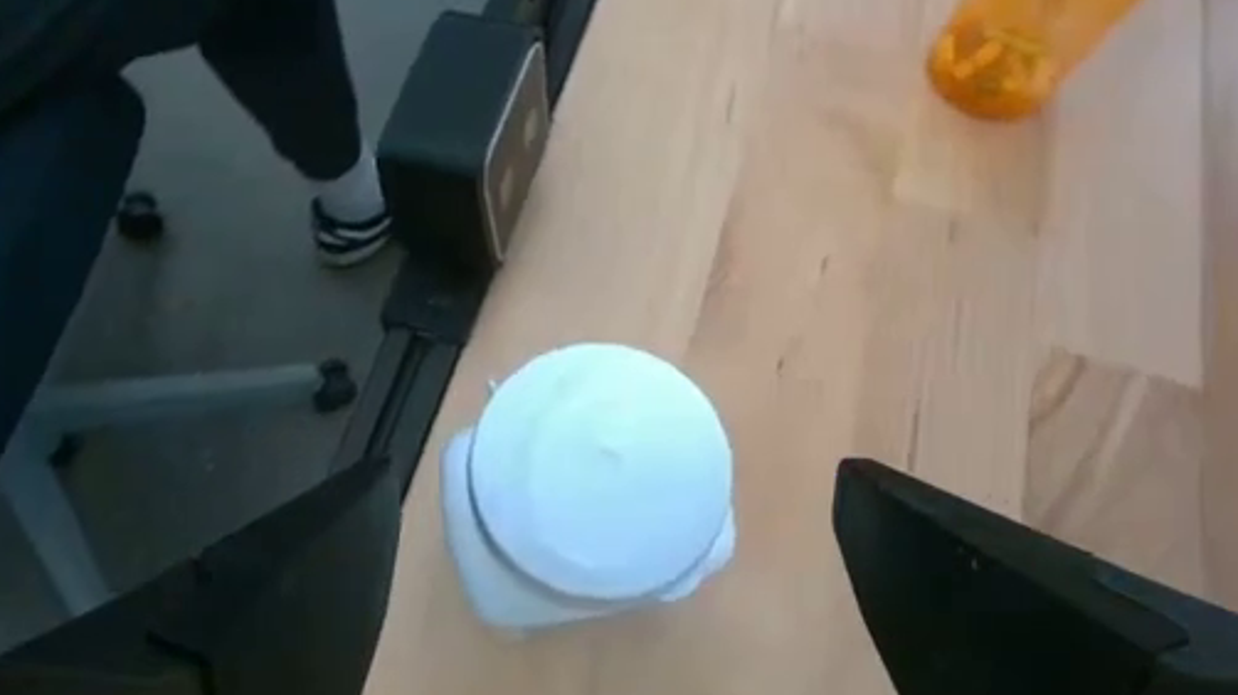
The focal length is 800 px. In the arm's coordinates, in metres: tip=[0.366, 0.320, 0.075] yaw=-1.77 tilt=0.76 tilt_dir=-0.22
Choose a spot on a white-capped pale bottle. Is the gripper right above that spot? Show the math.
White-capped pale bottle: pixel (595, 481)
Spot straight below the gripper: (627, 485)
Error right in the picture ≈ -0.005 m
Error up in the picture ≈ 0.000 m
Picture right, in the arm's axes = (cos(yaw), sin(yaw)) = (cos(-1.77), sin(-1.77)) = (-0.198, -0.980)
Picture up, in the arm's axes = (-sin(yaw), cos(yaw)) = (0.980, -0.198)
Move = error right * picture right + error up * picture up = -0.005 * (-0.198, -0.980) + 0.000 * (0.980, -0.198) = (0.001, 0.005) m
Goal = tip + move = (0.366, 0.320) + (0.001, 0.005) = (0.367, 0.325) m
Distance to move = sqrt(0.001^2 + 0.005^2) = 0.005 m
Lined up (within 0.02 m)? 0.005 < 0.02, so yes
